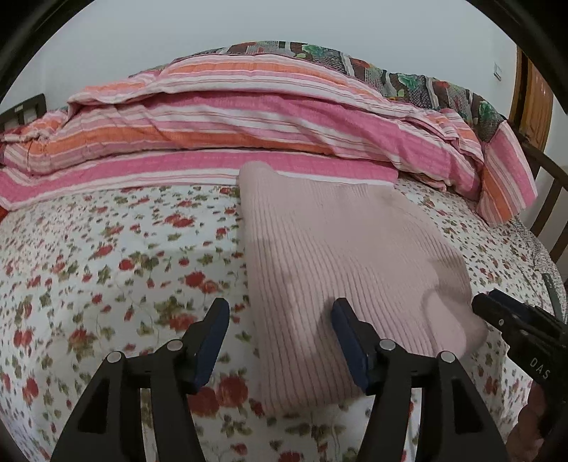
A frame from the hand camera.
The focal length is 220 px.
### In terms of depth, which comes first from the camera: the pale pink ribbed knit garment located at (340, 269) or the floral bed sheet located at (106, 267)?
the pale pink ribbed knit garment

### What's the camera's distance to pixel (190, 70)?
0.282 m

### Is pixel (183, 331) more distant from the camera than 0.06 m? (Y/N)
Y

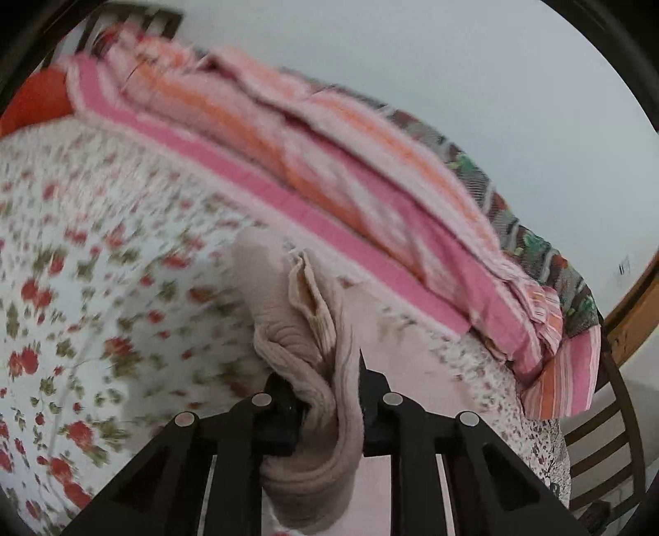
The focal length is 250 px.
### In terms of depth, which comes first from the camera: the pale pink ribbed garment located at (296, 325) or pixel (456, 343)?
the pale pink ribbed garment located at (296, 325)

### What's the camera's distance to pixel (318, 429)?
0.077 m

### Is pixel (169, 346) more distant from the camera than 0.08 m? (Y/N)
Y

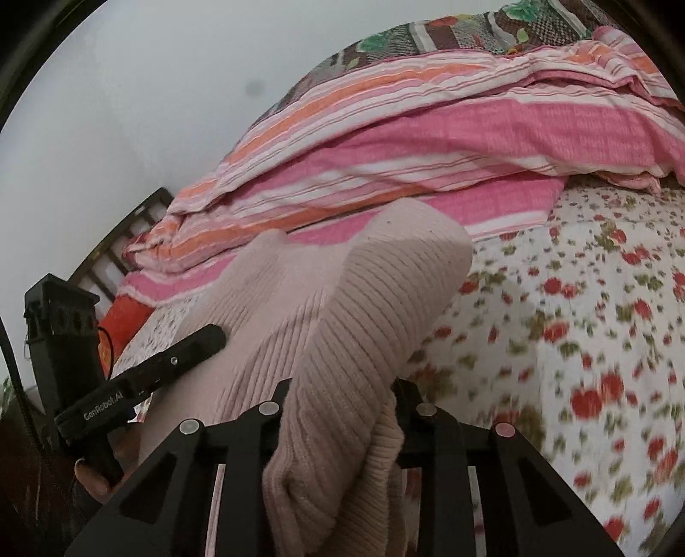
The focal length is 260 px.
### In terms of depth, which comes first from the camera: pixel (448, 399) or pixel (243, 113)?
pixel (448, 399)

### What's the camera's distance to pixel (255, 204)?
0.418 m

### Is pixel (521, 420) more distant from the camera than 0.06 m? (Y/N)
Y

